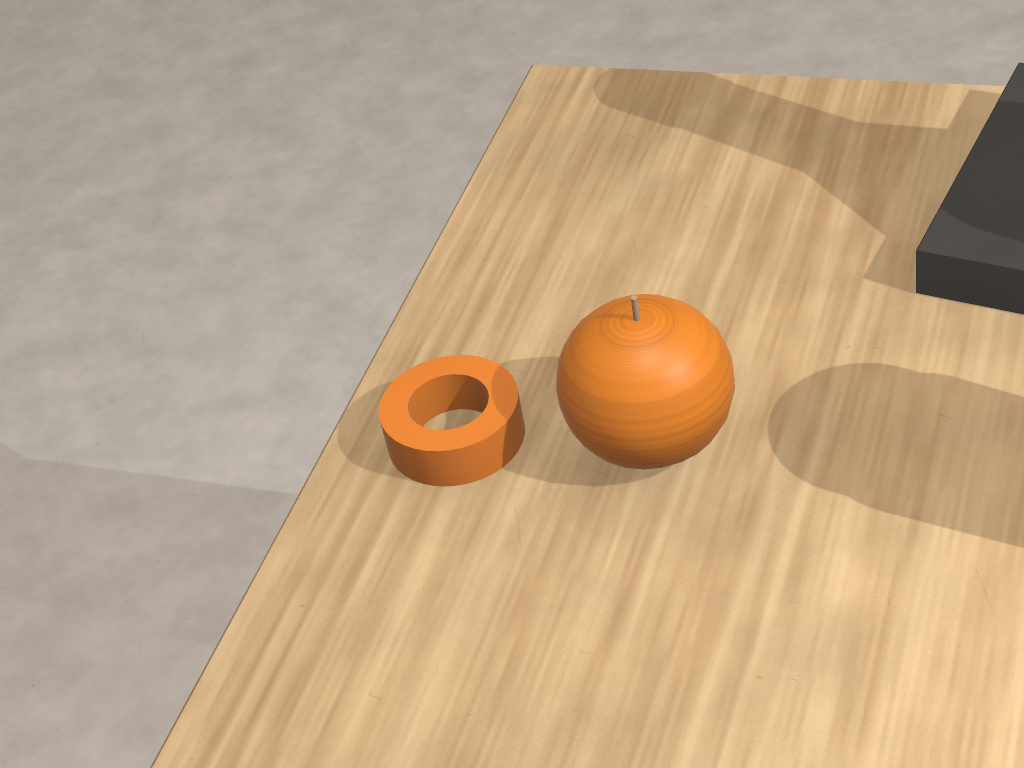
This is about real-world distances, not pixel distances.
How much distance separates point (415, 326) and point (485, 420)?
9.3 cm

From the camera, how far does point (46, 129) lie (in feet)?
8.42

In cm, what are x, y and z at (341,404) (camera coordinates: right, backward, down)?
(-19.2, -202.9, 2.3)

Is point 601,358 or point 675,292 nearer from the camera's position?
point 601,358

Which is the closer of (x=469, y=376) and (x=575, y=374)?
(x=575, y=374)

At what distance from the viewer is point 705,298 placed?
75.4 cm

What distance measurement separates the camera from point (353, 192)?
7.667 feet

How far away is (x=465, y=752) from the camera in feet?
1.96

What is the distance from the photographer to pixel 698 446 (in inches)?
26.01

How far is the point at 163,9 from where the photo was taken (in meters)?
2.78

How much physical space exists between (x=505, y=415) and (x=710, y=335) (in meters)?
0.09

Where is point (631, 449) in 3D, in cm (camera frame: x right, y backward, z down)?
(4.3, -65.3, 2.4)

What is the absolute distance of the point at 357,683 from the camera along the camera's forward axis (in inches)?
24.66

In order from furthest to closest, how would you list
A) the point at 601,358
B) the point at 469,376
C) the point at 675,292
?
the point at 675,292
the point at 469,376
the point at 601,358

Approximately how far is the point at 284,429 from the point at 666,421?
140.1 cm

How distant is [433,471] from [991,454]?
208mm

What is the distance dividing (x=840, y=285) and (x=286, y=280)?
1529 millimetres

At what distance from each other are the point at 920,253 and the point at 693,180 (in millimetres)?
132

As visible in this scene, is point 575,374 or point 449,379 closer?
point 575,374

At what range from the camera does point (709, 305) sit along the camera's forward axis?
75.0 centimetres

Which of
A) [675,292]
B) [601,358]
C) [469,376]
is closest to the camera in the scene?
[601,358]

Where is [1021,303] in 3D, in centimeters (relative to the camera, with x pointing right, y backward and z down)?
(20.2, -71.3, -3.2)

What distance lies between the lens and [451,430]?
68.8cm
